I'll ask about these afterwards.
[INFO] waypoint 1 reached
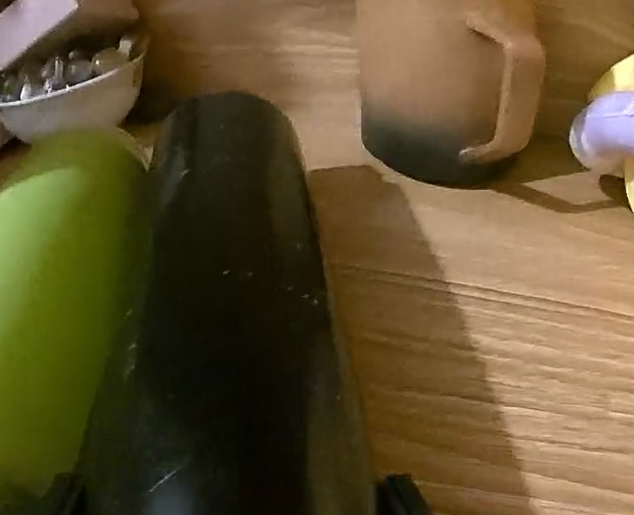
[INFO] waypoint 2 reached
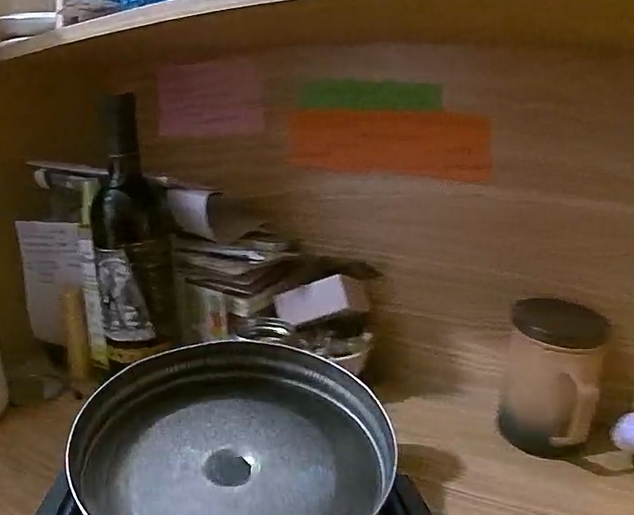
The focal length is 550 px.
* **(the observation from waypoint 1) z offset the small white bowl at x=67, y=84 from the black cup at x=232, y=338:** 177 mm
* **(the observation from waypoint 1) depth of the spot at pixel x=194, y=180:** 164 mm
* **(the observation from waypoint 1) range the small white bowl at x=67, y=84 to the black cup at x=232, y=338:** 248 mm
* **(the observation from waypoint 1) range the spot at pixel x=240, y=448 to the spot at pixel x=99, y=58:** 281 mm
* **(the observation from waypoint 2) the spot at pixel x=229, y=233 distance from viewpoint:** 572 mm
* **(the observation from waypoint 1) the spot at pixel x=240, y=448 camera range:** 89 mm
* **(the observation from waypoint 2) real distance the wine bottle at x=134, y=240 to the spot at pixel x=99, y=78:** 306 mm
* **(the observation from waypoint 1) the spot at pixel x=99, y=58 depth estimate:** 295 mm
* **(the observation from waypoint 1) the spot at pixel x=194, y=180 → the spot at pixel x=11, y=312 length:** 67 mm
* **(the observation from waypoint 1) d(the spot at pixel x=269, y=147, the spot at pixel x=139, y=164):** 61 mm
